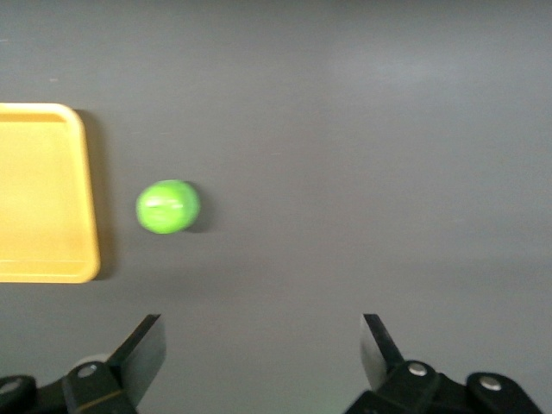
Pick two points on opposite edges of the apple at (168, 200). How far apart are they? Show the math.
Real size ≈ 7.3 cm
Opposite edges: (168, 180), (168, 234)
Size in the image = 234 − 180 = 54 px
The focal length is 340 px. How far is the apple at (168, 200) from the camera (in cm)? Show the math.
Distance = focal length × real size ÷ size in the image = 340 × 7.3 ÷ 54 = 46.0 cm
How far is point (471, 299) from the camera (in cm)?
52.3
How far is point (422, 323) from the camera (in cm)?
53.4
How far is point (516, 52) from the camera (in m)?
0.448
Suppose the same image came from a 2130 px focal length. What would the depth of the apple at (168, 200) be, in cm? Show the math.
Distance = focal length × real size ÷ size in the image = 2130 × 7.3 ÷ 54 = 287.9 cm
